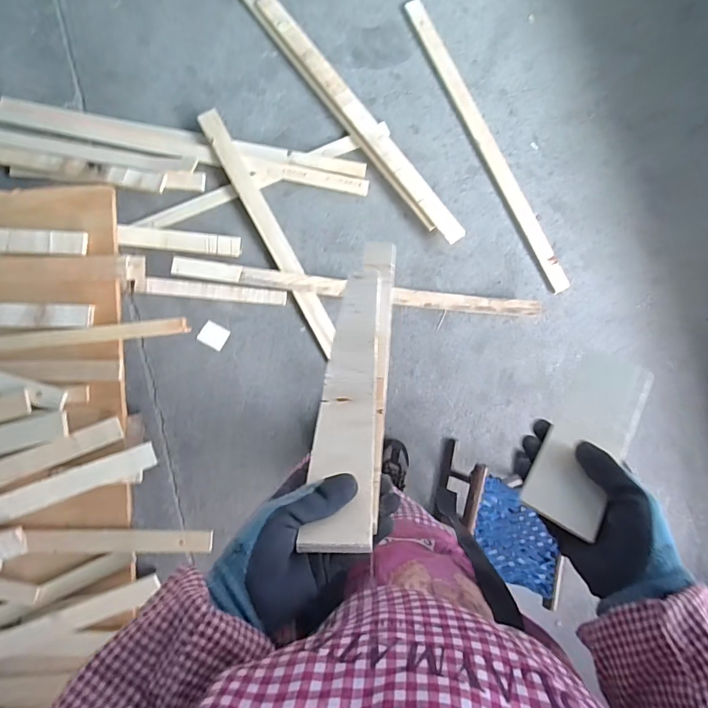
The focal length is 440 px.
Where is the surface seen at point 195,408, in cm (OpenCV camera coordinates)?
(-40.3, 13.4, 117.4)

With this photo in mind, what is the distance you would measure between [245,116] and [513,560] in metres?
1.30

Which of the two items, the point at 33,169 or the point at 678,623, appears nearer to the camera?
the point at 678,623

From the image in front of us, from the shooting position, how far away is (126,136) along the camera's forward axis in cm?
117.5

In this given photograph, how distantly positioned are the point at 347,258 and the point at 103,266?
1.874 feet

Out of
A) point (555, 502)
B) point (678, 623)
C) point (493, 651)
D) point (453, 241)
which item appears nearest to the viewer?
point (493, 651)

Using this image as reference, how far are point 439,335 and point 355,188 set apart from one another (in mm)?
463

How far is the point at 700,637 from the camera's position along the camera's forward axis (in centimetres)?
26.8

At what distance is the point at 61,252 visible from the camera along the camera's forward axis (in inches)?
39.77

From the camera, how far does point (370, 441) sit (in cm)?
40.5

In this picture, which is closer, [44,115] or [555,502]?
[555,502]

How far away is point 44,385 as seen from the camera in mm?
992

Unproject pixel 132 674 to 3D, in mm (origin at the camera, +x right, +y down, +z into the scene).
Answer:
(-125, 181, 274)

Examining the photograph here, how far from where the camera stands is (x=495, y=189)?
1.19 metres

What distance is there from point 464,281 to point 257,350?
23.48 inches

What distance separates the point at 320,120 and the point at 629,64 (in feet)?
3.13

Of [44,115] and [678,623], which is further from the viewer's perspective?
[44,115]

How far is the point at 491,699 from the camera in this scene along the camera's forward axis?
0.20 meters

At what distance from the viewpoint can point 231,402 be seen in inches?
46.54

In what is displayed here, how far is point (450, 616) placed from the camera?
0.819 feet

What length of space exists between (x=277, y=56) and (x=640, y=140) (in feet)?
3.49

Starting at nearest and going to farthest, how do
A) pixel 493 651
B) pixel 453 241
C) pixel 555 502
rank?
pixel 493 651 → pixel 555 502 → pixel 453 241

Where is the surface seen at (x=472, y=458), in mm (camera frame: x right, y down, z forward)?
(325, 279, 1195)
